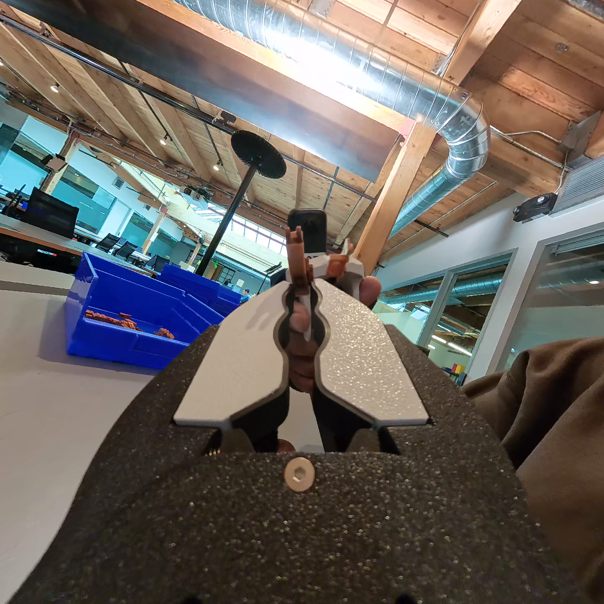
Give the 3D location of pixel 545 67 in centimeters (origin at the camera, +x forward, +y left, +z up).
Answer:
(185.0, -177.7, 171.2)

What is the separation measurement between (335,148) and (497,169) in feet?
4.534

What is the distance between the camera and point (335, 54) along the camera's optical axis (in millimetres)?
1644

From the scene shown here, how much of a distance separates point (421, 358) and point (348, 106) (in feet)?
9.116

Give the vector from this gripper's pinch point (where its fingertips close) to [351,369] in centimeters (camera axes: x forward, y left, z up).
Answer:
(-6.7, -1.6, -3.0)

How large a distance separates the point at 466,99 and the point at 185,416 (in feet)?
7.584

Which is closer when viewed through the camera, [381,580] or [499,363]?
[381,580]

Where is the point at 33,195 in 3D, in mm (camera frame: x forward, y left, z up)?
(2363, 2504, 996)

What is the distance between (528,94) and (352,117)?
1.384 meters

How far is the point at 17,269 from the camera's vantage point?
55.2 cm

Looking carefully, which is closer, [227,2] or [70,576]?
[70,576]

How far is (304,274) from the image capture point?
122mm

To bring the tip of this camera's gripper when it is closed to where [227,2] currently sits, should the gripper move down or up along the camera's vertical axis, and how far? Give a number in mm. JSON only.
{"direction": "up", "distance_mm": 1920}

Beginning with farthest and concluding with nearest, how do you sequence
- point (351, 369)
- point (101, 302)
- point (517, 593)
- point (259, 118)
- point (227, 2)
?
point (259, 118) > point (227, 2) > point (101, 302) > point (351, 369) > point (517, 593)

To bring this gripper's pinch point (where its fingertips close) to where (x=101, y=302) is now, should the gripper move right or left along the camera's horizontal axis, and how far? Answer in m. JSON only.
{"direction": "left", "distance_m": 0.421}

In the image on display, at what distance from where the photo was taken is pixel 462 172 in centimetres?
202.2

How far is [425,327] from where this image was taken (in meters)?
3.164

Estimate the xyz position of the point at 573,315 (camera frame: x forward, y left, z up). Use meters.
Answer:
(1.718, -1.838, -0.091)

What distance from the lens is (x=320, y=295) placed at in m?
0.112

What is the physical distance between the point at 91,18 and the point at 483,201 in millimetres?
4251

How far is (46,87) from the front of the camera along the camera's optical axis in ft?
16.256

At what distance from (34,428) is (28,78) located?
805.8 cm

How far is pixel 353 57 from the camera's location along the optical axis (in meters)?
1.629

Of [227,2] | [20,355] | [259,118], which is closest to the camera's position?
[20,355]

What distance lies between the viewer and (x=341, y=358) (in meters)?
0.081

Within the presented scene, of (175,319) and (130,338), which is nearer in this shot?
(130,338)

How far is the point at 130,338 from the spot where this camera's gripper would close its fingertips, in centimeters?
30.1
